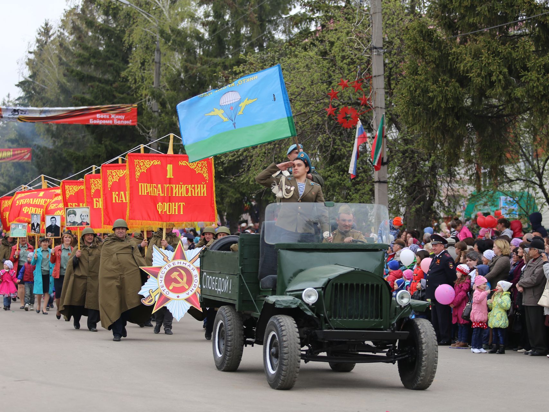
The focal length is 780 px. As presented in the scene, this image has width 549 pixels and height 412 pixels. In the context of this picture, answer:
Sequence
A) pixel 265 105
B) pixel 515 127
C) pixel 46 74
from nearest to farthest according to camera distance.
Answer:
pixel 265 105, pixel 515 127, pixel 46 74

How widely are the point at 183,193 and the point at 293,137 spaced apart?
5938 mm

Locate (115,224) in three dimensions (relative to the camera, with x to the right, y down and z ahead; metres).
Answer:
(-2.85, 0.33, 14.07)

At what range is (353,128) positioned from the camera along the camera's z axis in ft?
77.8

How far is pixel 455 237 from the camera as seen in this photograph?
16.4 metres

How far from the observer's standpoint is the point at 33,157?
52413mm

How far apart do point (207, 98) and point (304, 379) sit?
15.1ft

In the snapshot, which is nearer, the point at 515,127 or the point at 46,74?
the point at 515,127

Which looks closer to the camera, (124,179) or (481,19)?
(481,19)

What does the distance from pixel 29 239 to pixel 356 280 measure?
849 inches

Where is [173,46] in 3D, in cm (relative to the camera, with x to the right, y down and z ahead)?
(-501, -786, 3884)

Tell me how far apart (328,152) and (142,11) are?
1184cm

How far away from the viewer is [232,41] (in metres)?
39.8

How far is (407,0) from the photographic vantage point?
2392 cm

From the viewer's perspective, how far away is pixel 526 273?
12.0 metres

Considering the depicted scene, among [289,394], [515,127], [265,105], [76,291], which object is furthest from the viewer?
[515,127]

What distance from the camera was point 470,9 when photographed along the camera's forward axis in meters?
17.0

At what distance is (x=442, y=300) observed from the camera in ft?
42.3

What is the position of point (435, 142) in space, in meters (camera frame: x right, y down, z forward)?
(3.57, -1.42, 17.36)

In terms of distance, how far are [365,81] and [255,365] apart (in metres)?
12.7

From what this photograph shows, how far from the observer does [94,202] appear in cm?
2332

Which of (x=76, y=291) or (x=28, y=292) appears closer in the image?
(x=76, y=291)

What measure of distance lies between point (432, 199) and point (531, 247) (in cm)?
1164
